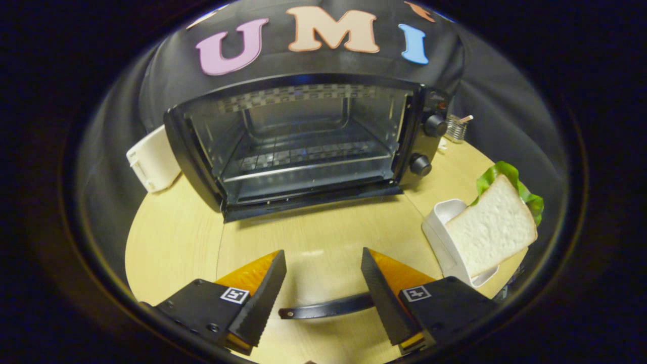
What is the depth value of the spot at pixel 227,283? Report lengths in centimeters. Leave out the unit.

7.5

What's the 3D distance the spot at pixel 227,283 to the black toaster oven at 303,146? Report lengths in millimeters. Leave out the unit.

266

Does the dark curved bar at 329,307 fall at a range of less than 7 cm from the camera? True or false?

False.

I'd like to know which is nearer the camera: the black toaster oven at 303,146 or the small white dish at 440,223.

small white dish

